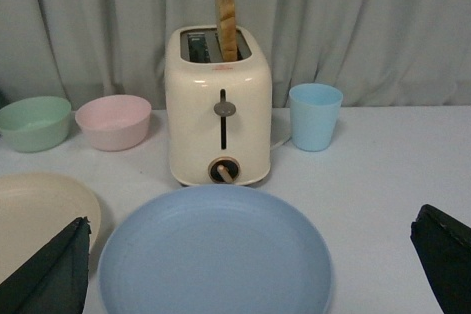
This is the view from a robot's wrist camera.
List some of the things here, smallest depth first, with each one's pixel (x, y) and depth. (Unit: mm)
cream toaster: [219, 110], 438 mm
blue cup: [314, 107], 557 mm
pink bowl: [112, 122], 679 mm

